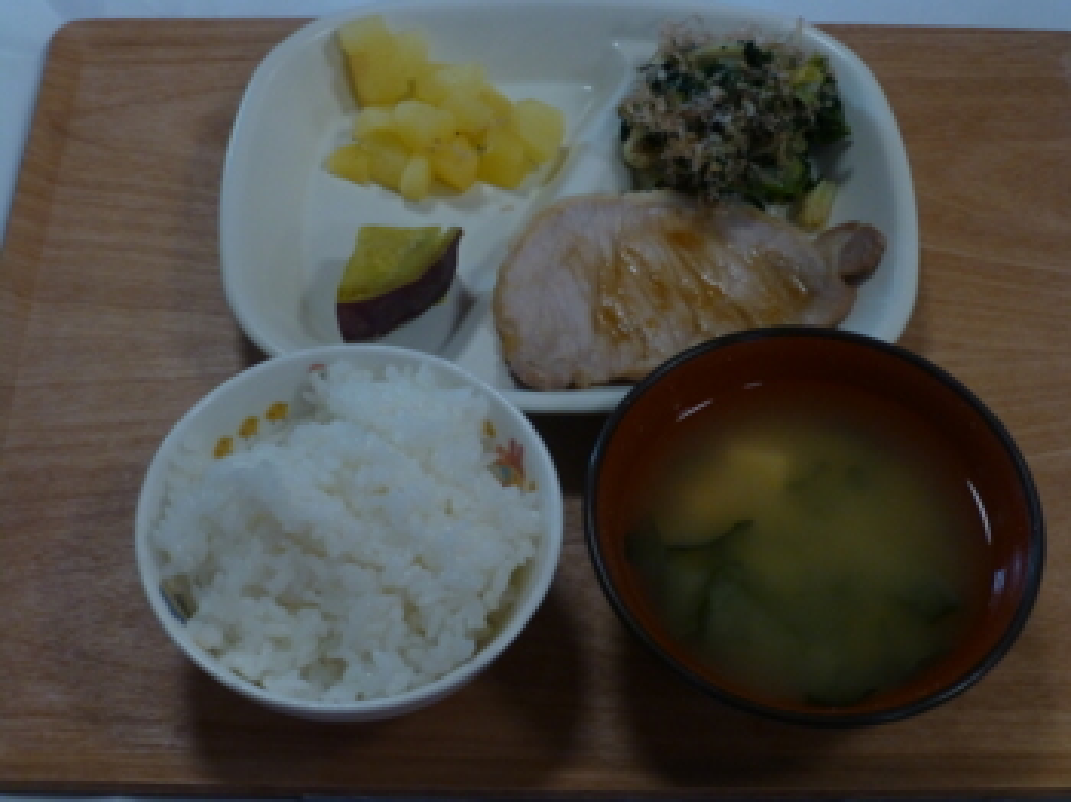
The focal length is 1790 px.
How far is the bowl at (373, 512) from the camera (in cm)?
50.4
